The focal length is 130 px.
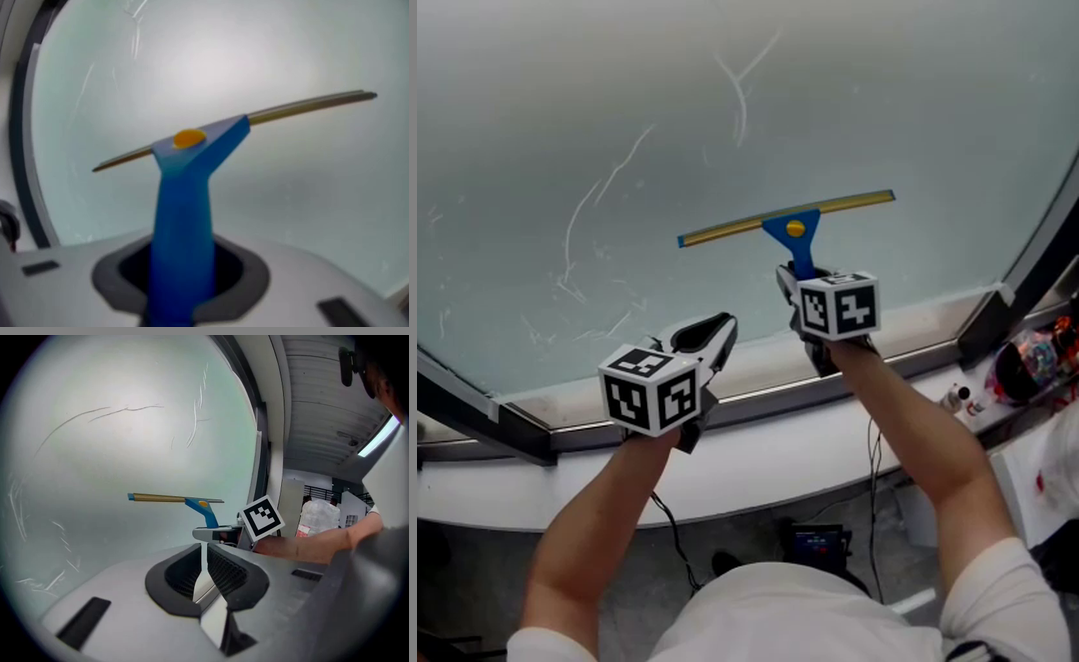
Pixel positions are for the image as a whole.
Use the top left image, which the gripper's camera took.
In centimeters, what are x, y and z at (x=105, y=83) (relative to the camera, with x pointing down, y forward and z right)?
(-12.7, 15.1, -15.0)

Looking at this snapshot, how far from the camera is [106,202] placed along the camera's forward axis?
0.19 meters

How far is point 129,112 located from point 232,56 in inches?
5.44

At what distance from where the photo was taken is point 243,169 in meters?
0.13

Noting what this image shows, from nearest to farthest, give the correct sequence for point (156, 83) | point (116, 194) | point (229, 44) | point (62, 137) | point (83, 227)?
point (229, 44)
point (156, 83)
point (116, 194)
point (62, 137)
point (83, 227)

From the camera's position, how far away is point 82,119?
0.18 metres

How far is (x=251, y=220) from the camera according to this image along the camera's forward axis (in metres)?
0.13

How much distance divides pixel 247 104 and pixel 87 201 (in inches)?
12.86

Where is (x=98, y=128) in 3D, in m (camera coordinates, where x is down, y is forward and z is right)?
(-0.057, 0.167, -0.169)

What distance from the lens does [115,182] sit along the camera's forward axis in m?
0.17

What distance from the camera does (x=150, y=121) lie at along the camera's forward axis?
14.2 centimetres

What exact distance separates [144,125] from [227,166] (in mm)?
107

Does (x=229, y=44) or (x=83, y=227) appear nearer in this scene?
(x=229, y=44)

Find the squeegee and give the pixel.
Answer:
(181,205)

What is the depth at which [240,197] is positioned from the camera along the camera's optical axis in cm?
13.2

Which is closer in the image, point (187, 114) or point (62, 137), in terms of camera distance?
point (187, 114)

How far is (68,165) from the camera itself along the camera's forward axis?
212mm

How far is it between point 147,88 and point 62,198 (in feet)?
1.42
